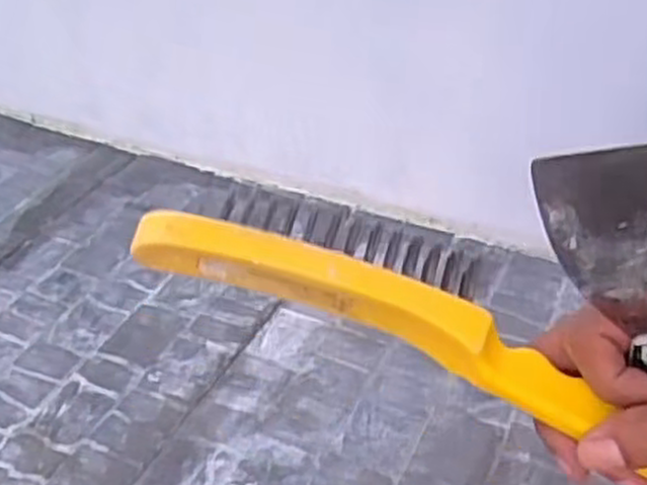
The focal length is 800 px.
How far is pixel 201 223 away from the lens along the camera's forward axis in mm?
309

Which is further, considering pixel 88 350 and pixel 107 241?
pixel 107 241

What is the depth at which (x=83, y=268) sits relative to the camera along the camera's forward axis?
2.734 feet

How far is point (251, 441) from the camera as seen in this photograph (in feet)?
2.132

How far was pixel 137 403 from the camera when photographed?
690 mm

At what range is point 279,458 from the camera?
2.083ft

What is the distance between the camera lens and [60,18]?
922 mm

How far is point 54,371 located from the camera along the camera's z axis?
0.724 m

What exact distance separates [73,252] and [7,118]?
340 mm

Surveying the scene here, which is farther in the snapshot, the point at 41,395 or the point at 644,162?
the point at 41,395

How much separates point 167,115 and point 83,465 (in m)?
0.425

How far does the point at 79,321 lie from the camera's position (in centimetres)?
77.2

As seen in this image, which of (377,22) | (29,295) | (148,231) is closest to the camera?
(148,231)

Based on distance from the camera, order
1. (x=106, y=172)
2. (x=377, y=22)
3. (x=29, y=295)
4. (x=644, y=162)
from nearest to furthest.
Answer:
(x=644, y=162), (x=377, y=22), (x=29, y=295), (x=106, y=172)

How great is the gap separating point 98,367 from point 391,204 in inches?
13.12

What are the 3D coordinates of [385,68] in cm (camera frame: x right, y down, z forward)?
(6.0, -16.9, 75.6)

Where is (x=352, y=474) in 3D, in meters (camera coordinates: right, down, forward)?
(0.023, 0.171, 0.619)

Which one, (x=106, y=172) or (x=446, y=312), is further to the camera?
(x=106, y=172)

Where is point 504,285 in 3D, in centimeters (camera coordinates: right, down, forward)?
(17.4, 3.9, 76.5)

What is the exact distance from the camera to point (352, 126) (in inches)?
32.33

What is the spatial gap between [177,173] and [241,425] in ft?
1.283

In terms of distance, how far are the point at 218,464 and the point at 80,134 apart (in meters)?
0.567

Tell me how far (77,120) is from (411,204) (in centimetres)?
45.9
